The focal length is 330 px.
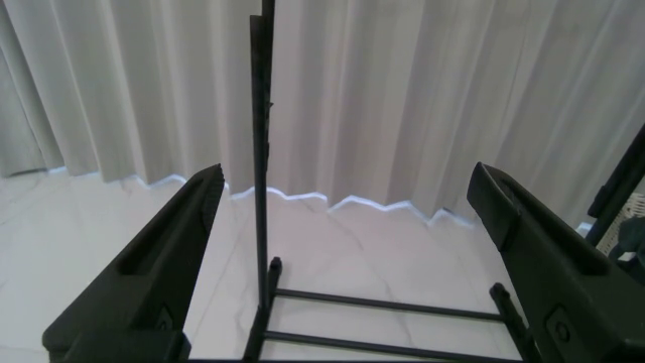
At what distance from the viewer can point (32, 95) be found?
1.254m

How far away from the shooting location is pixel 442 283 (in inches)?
42.29

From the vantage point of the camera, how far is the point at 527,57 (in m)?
1.069

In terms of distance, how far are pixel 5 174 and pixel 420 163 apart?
1.720 m

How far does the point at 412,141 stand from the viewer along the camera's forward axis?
50.49 inches

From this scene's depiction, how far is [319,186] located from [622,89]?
113.7cm

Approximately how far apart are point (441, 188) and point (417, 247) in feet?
0.909

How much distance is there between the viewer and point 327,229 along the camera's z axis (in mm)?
1265

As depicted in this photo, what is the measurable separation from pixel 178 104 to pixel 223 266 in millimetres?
672

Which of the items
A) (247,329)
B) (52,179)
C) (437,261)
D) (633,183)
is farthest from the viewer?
(52,179)

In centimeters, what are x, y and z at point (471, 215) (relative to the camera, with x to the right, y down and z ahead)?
(62.1, 12.7, 134.6)

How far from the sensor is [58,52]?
117.3 cm

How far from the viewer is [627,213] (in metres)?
0.657

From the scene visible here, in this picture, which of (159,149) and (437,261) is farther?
(159,149)

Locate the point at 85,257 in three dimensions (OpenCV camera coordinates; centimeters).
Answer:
(-74.1, 22.8, 101.1)

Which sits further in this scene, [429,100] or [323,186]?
[323,186]

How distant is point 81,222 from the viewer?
45.26 inches

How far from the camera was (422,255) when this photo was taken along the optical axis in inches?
46.65

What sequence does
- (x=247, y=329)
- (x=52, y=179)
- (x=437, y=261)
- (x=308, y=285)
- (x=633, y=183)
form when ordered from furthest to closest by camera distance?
(x=52, y=179), (x=437, y=261), (x=308, y=285), (x=247, y=329), (x=633, y=183)

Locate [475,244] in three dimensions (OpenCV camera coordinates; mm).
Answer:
(604, 235, 1275)

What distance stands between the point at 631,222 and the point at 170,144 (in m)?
1.453

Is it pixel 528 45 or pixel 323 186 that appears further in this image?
pixel 323 186

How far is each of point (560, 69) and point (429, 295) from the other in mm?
886
